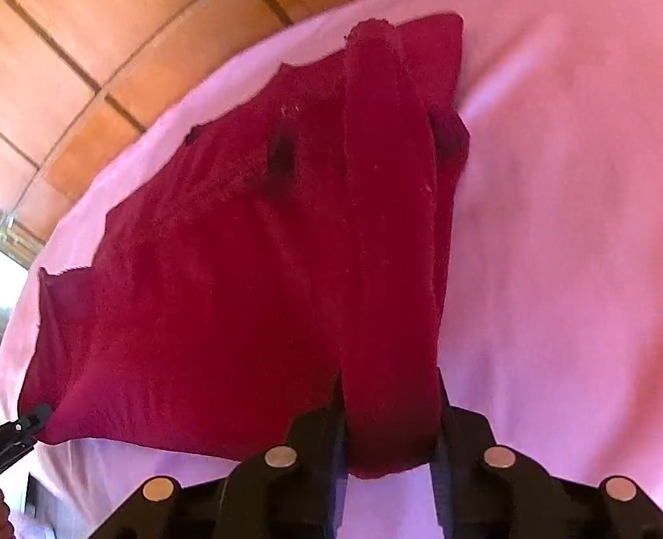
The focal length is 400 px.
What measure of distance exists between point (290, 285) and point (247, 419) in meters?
0.07

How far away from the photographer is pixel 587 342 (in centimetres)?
13.9

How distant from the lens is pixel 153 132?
648 mm

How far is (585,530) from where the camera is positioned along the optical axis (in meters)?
0.05

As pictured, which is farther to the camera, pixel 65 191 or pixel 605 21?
pixel 65 191

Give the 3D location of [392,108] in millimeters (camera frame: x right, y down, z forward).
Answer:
(19, -53, 125)

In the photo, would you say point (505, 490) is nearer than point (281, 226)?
Yes

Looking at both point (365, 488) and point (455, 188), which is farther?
point (455, 188)

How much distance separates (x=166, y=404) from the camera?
0.20 m

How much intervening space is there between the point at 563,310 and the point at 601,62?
0.18m

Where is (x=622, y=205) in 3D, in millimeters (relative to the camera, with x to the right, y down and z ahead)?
(137, -32, 155)

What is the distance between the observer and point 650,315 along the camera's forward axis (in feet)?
0.41

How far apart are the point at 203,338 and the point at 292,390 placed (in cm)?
6.2

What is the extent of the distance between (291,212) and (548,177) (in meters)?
0.14

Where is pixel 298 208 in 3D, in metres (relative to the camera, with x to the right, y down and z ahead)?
(-0.018, -0.032, 0.214)

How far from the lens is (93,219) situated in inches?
24.94

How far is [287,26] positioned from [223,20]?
106 millimetres

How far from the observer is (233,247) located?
22.4cm

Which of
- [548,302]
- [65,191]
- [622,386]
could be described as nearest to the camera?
[622,386]

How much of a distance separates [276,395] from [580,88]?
0.25 m

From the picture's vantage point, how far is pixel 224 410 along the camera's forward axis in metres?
0.19

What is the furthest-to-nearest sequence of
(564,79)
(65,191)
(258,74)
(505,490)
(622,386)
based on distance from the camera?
(65,191)
(258,74)
(564,79)
(622,386)
(505,490)

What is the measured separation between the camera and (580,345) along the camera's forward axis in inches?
5.53
